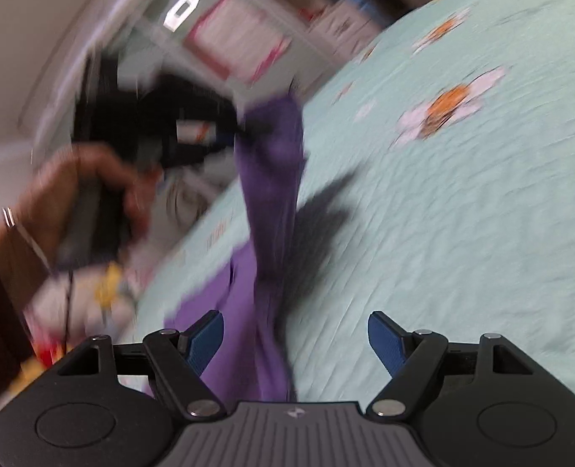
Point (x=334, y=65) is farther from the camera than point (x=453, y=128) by 1759 millimeters.
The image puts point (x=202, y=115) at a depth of 236 millimeters.
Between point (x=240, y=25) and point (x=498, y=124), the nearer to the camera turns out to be point (x=498, y=124).
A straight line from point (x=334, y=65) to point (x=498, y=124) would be 2133 millimeters long.
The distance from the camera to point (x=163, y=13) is 1785 millimeters.
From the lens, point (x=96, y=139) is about 205 millimeters away.
